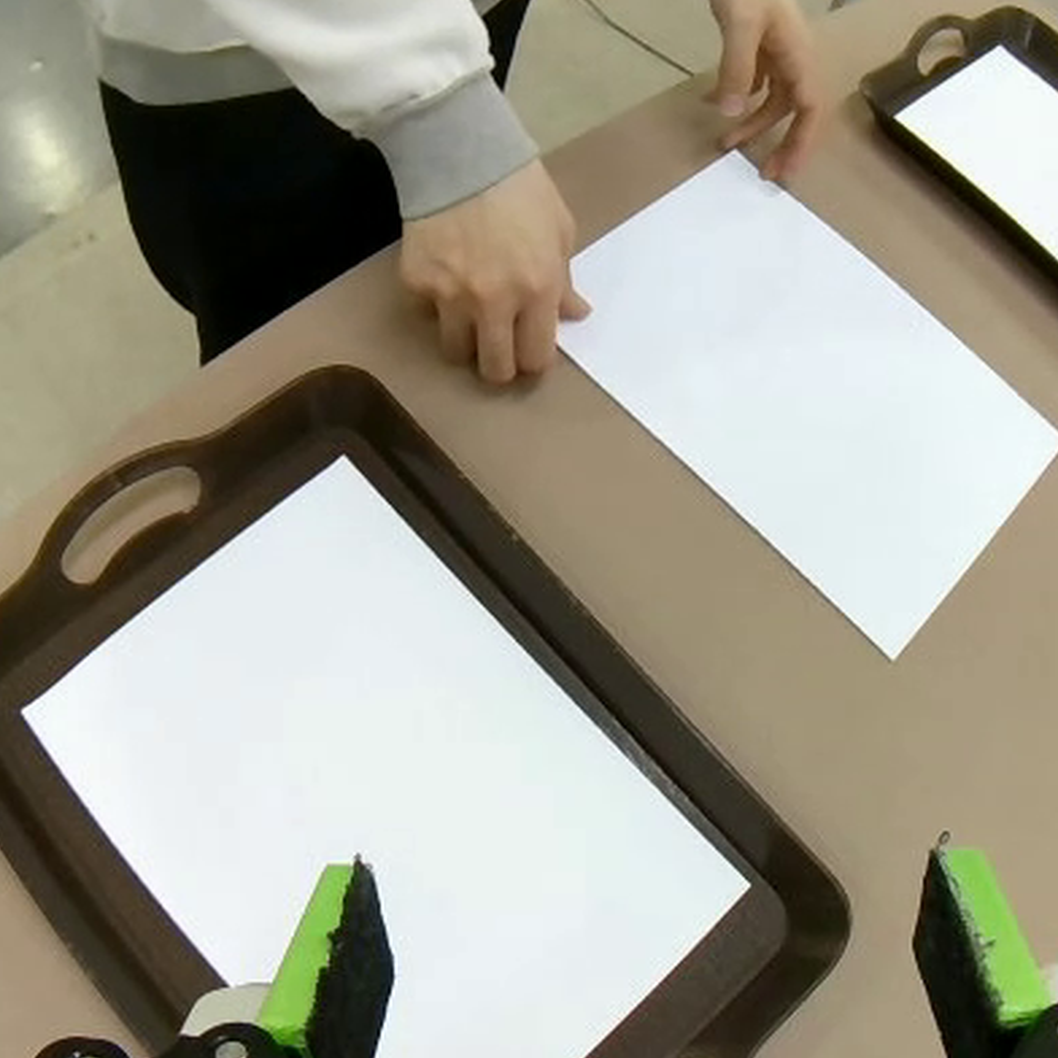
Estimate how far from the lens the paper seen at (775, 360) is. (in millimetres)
That's 565 millimetres.
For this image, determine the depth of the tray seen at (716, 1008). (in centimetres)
Looks like 42.7 centimetres.
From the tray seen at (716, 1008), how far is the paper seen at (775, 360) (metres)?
Around 0.362 metres.
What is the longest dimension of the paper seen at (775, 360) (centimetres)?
It comes to about 29.3 centimetres.
